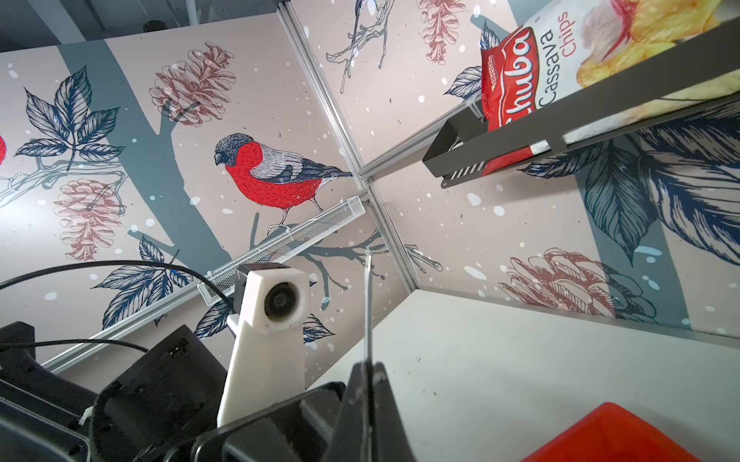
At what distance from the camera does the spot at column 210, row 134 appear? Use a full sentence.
Along the camera's viewing axis, the spot at column 210, row 134 is 26.7 in out.
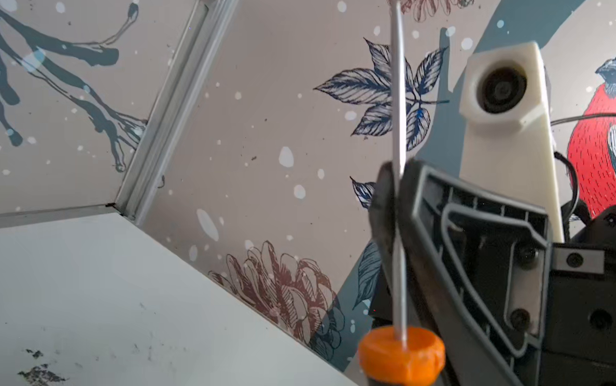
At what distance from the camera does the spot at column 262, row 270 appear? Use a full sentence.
Along the camera's viewing axis, the spot at column 262, row 270 is 27.3 in out.
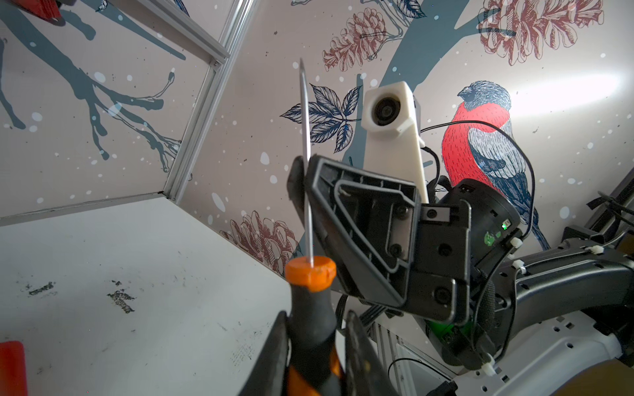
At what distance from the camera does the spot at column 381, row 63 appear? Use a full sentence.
Along the camera's viewing axis, the spot at column 381, row 63 is 21.6 in out.
